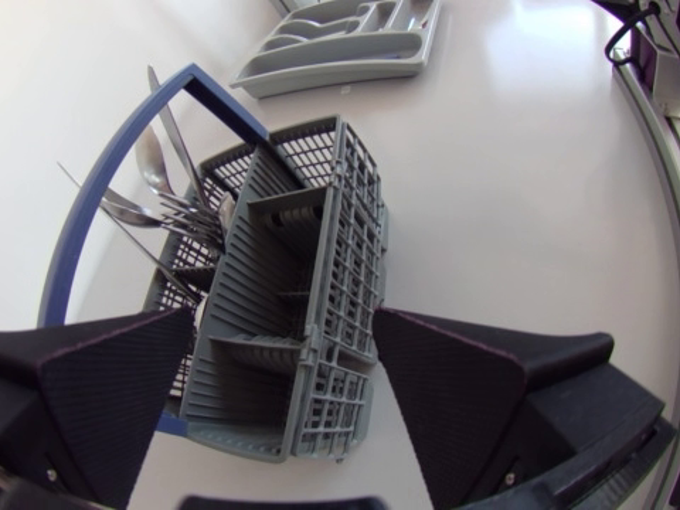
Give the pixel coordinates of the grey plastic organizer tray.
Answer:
(337,36)

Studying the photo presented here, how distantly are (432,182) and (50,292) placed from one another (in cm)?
30.8

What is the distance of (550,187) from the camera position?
0.24 metres

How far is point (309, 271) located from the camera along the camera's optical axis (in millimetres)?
273

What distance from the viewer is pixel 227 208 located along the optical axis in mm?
222

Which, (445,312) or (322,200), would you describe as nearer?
(322,200)

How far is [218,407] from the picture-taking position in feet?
0.61

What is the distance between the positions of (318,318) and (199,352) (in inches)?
3.18

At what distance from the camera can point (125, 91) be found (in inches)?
21.77

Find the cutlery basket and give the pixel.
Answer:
(295,285)

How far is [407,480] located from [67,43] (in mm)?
910

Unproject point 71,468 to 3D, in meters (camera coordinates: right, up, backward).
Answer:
(-0.042, -0.038, -0.030)

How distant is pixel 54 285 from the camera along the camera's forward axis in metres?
0.10

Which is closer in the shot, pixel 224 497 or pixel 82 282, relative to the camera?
pixel 224 497

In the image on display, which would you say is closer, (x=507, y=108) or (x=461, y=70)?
(x=507, y=108)

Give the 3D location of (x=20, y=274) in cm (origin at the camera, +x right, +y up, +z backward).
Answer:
(-60.7, -5.4, -39.0)

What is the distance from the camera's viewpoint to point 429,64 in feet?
1.24

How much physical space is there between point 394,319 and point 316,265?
3.28 inches

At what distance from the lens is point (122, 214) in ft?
0.64
